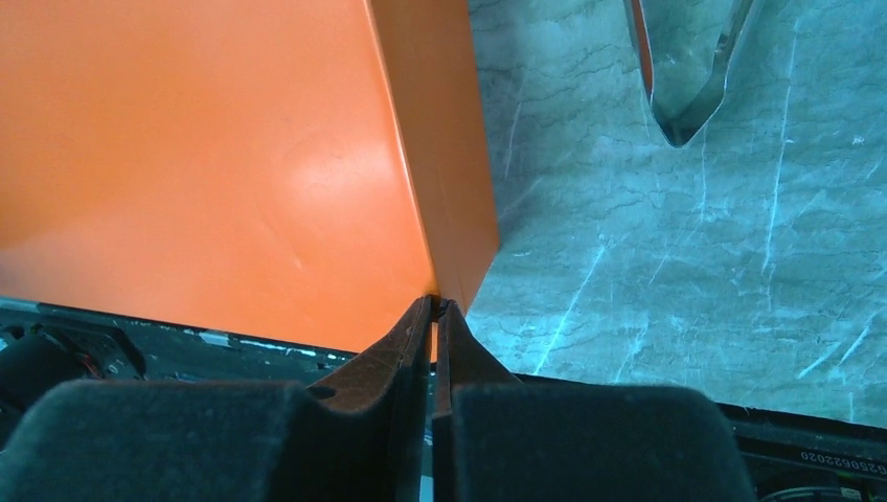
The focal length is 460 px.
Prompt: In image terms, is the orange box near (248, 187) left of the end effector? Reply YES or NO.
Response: YES

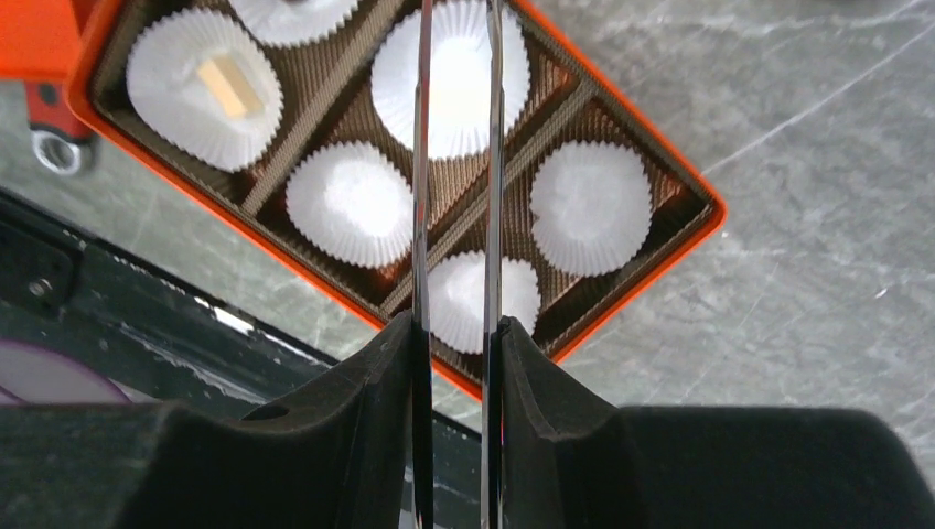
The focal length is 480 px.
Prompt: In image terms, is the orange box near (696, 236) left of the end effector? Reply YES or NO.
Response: NO

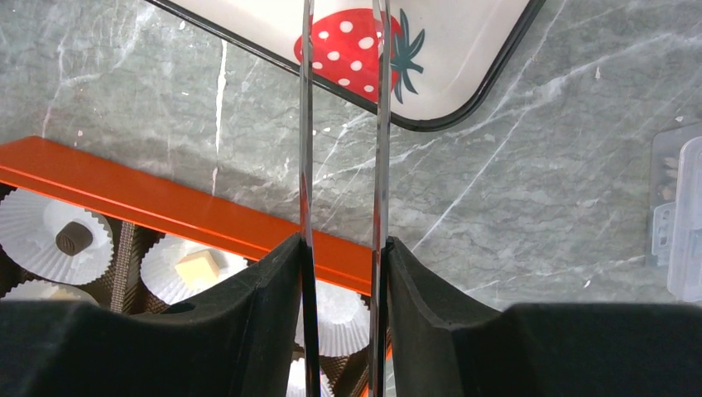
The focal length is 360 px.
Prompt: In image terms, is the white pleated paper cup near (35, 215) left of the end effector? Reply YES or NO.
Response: YES

